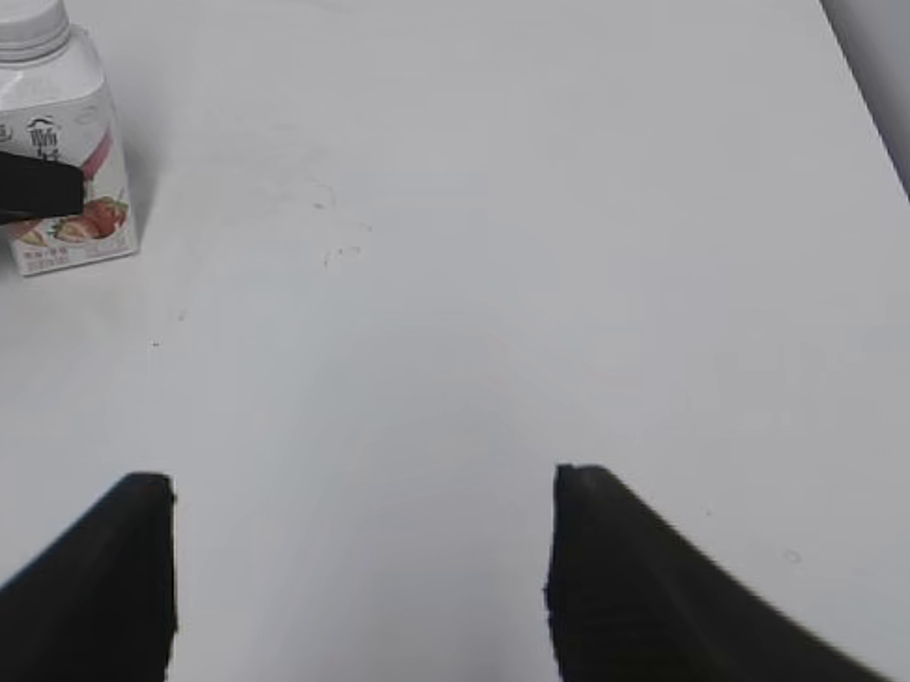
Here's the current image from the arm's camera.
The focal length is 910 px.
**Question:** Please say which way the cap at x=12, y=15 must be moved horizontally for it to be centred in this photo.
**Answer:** right

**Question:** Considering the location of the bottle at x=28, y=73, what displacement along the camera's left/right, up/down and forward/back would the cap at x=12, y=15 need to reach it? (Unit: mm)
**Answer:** 2 right, 17 down, 12 forward

